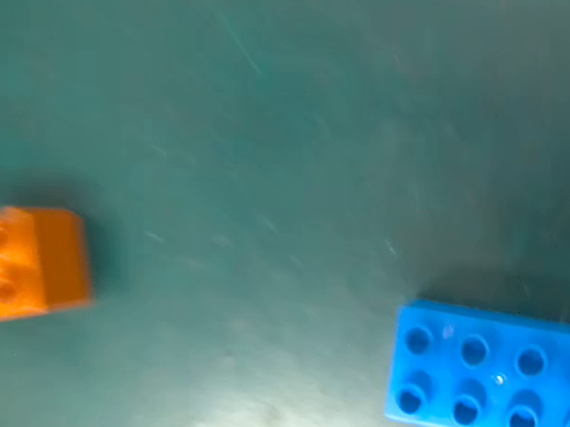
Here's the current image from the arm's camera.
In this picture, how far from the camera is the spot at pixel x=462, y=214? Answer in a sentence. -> Along the camera's viewing axis, the spot at pixel x=462, y=214 is 15 cm out.
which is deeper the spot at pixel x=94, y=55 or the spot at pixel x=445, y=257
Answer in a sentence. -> Given the spot at pixel x=94, y=55 and the spot at pixel x=445, y=257, the farther one from the lens is the spot at pixel x=94, y=55.
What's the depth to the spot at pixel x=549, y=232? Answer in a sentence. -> The depth of the spot at pixel x=549, y=232 is 13 cm.
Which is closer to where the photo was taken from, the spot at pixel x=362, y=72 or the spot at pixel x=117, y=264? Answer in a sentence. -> Of the spot at pixel x=362, y=72 and the spot at pixel x=117, y=264, the shallower in depth is the spot at pixel x=362, y=72.
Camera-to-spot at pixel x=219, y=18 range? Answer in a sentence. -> Along the camera's viewing axis, the spot at pixel x=219, y=18 is 19 cm out.
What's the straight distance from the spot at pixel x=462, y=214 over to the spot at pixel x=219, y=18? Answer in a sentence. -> A string stretched from the spot at pixel x=462, y=214 to the spot at pixel x=219, y=18 would measure 11 cm.
